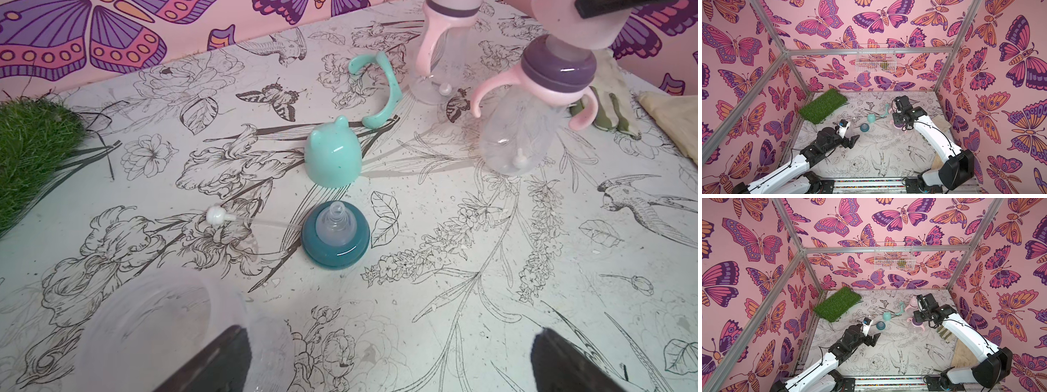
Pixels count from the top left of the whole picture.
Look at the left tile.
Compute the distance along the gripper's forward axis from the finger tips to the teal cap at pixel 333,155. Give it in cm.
22.4 cm

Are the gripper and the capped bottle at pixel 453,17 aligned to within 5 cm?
no

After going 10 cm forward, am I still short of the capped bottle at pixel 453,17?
yes

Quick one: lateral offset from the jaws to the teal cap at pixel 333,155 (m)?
left: 0.062 m

